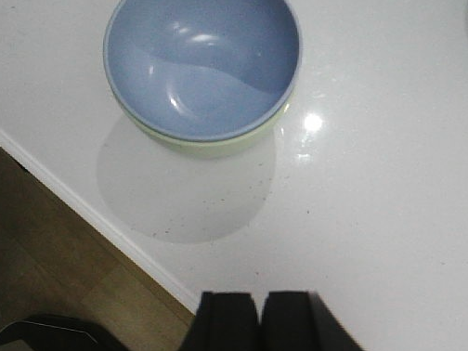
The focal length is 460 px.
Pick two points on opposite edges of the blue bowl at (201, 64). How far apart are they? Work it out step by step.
True size ≈ 13.0 cm
Opposite edges: (105, 66), (297, 66)
Size in the image = 297 − 105 = 192 px
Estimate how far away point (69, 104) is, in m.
0.378
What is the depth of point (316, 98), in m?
0.388
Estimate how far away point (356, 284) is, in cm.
32.7
